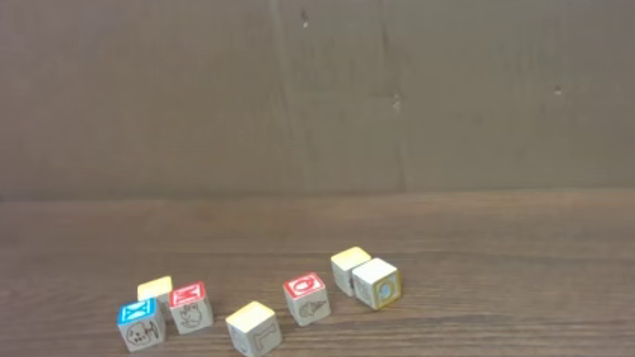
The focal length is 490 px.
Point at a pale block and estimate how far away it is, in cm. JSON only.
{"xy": [251, 322], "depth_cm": 39.0}
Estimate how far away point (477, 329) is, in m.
0.392
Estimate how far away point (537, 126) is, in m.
0.582
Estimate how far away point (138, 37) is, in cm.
67.5
